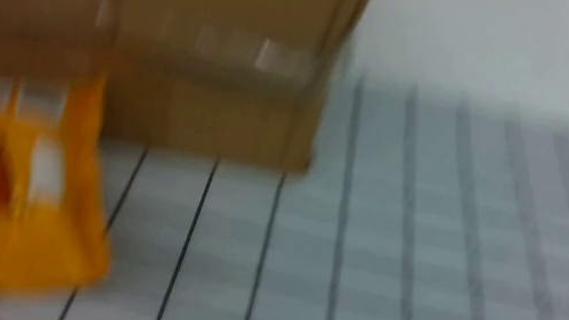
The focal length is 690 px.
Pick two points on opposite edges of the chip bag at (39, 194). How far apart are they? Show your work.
Physical size: about 9.3 cm
Endpoints: (37, 113), (42, 292)
Size in pixels = sqrt((42 - 37)^2 + (292 - 113)^2) = 179 px
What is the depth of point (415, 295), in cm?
44.1
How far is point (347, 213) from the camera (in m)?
0.479
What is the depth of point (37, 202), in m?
0.312
